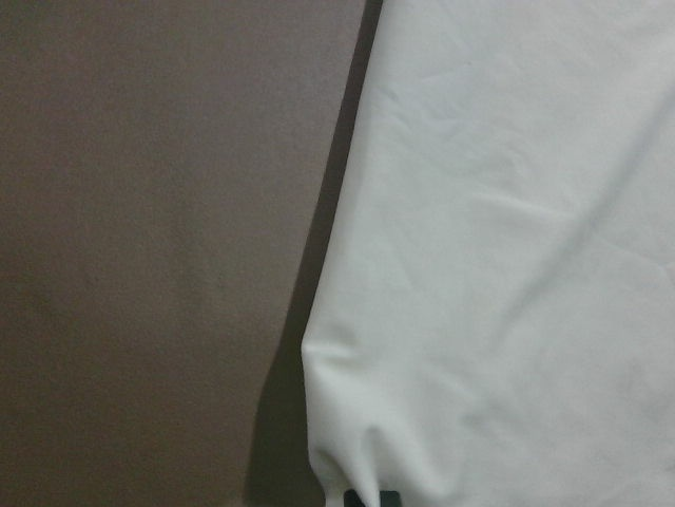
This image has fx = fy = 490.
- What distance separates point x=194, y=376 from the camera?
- About 15.3 centimetres.
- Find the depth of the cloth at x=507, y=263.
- About 20.6 centimetres.
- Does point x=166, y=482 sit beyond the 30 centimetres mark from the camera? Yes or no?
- No.
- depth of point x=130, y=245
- About 14.9 centimetres.
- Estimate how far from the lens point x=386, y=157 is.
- About 18.8 centimetres.
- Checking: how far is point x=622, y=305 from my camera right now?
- About 23.6 centimetres.
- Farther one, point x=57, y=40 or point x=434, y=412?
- Point x=434, y=412.
